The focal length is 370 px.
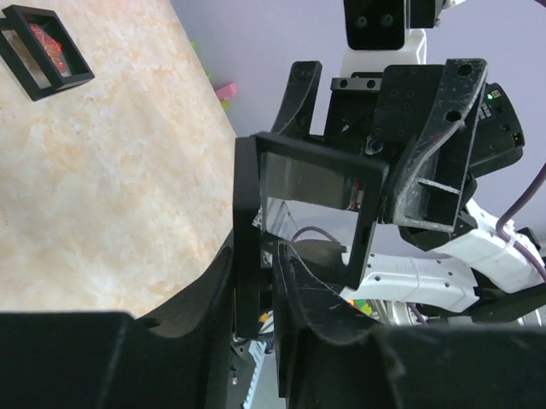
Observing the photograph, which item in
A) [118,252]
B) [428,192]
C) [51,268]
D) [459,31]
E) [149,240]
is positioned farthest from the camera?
[459,31]

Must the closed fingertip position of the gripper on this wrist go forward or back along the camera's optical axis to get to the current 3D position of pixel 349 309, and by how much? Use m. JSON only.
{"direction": "back", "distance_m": 0.063}

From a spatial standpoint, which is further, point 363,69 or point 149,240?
point 149,240

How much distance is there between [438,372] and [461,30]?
28.35 inches

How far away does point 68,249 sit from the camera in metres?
0.307

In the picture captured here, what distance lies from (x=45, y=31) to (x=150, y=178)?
0.179 meters

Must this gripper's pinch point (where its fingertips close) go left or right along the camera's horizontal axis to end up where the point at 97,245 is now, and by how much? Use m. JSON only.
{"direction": "left", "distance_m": 0.157}

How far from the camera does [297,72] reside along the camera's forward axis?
27.1cm

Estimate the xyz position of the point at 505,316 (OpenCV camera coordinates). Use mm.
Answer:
(310, 150, 502)

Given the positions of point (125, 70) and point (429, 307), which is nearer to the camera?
point (125, 70)

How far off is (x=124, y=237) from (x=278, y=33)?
0.493 meters

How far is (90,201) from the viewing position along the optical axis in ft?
1.128

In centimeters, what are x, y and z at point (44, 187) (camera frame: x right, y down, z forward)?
(-19.5, -1.5, 30.4)

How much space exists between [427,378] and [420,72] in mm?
242

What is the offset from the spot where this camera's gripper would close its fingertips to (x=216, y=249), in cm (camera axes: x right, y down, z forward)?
(-7.5, 4.4, 37.3)

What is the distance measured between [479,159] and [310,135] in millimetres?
143

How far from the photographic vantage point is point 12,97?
0.300 m

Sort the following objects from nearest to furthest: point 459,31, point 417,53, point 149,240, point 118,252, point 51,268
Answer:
point 417,53, point 51,268, point 118,252, point 149,240, point 459,31

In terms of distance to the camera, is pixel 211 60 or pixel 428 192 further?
pixel 211 60

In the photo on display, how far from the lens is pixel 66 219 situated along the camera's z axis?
314 mm

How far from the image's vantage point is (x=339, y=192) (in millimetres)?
172

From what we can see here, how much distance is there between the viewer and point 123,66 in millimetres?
452

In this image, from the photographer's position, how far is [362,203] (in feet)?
0.555

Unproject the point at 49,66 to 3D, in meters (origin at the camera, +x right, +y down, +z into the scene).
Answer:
(-0.190, -0.118, 0.302)

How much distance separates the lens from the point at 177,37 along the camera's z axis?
0.609 m

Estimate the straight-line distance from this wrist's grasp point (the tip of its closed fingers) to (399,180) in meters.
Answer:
0.075

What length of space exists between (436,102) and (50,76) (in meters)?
0.302
